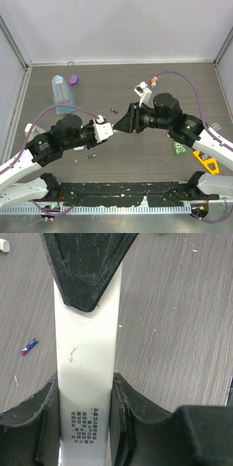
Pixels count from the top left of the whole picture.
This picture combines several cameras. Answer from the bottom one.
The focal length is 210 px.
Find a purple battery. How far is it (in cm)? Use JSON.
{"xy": [28, 347], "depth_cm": 43.2}
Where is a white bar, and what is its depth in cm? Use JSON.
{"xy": [86, 354], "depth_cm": 10.3}
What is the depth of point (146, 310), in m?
0.375
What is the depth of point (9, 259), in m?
0.513
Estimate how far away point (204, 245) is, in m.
0.365
